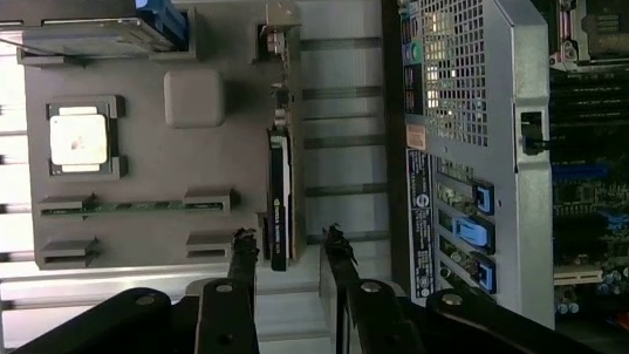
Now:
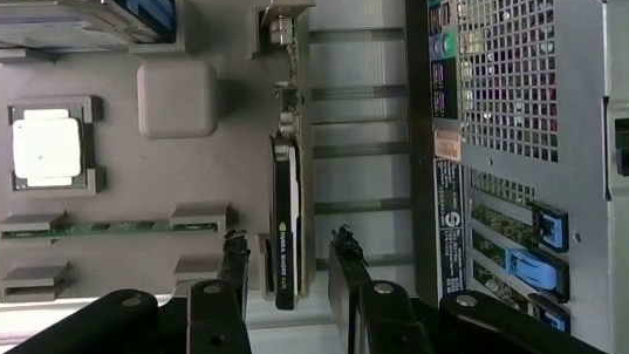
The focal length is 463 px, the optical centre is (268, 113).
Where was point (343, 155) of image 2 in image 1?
[330, 146]
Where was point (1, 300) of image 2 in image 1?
[40, 268]
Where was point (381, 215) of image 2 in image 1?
[363, 197]
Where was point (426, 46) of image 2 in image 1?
[400, 53]
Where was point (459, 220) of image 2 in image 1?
[428, 202]
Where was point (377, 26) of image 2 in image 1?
[359, 35]
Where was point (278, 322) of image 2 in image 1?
[274, 290]
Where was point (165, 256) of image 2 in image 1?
[179, 231]
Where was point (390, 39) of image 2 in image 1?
[370, 46]
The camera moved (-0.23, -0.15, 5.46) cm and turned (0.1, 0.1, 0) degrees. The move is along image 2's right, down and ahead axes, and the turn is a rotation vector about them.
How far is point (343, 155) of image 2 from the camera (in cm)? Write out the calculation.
In image 1: (330, 146)
Lens distortion: small
Corrected for the turn = (330, 146) rotated by (-0.1, -0.1, 0) degrees = (329, 147)
Parallax in x = 329 - 343 = -14 px
Pixels from centre = 329 - 268 = 61 px
Depth = (focal length * move right - pixels from centre * move ahead) / parallax = (463 * (-0.23) - 61 * 5.46) / (-14) = (-106.49 - 333.06) / (-14) = -439.55 / (-14) = 31.4 cm
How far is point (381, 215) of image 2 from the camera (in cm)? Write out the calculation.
In image 1: (363, 197)
Lens distortion: small
Corrected for the turn = (363, 197) rotated by (-0.1, -0.1, 0) degrees = (362, 198)
Parallax in x = 362 - 381 = -19 px
Pixels from centre = 362 - 268 = 94 px
Depth = (focal length * move right - pixels from centre * move ahead) / parallax = (463 * (-0.23) - 94 * 5.46) / (-19) = (-106.49 - 513.24) / (-19) = -619.73 / (-19) = 32.6 cm
